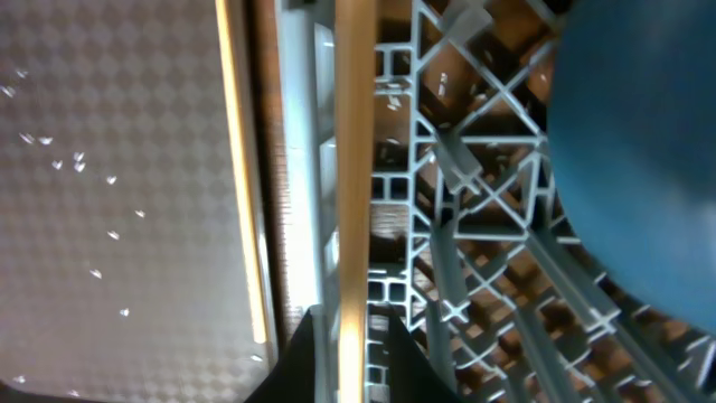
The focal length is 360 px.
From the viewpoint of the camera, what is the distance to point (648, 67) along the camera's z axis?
10.3 centimetres

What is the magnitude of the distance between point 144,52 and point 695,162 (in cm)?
26.1

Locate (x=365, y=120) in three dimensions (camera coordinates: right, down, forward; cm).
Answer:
(0.2, -1.5, 6.9)

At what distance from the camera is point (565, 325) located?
0.234 metres

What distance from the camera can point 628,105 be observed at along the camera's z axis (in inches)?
4.26

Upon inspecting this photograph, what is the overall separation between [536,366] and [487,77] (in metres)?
0.147

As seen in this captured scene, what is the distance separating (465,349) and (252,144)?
0.189m

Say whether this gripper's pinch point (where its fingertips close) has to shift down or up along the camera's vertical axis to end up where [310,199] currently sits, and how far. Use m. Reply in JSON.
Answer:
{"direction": "up", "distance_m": 0.035}

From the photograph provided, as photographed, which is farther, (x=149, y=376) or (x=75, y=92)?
(x=149, y=376)

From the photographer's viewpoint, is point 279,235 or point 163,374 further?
point 163,374

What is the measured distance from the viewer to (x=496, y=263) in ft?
0.687

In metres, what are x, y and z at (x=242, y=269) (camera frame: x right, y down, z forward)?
(-0.079, 0.049, 0.255)

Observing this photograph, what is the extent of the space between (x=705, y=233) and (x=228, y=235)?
23.7cm

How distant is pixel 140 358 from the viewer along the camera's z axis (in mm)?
298

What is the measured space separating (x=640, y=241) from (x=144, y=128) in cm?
26.2

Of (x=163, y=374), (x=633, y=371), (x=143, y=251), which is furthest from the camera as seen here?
(x=163, y=374)

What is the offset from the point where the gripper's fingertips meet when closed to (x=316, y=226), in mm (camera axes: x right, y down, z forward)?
(-13, -25, 33)

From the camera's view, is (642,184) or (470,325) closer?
(642,184)

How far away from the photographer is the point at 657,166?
0.107 metres

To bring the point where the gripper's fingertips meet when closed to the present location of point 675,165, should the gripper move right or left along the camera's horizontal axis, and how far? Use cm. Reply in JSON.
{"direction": "right", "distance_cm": 9.3}

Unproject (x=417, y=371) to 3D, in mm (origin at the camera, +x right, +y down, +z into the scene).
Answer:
(11, 29, 61)

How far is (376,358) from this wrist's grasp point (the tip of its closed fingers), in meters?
0.171

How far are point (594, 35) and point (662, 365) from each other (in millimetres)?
163

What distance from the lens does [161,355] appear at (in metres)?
0.293

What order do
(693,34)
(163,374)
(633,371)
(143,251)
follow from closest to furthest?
(693,34), (633,371), (143,251), (163,374)

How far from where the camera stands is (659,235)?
0.114m

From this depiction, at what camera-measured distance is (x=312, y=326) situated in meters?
0.078
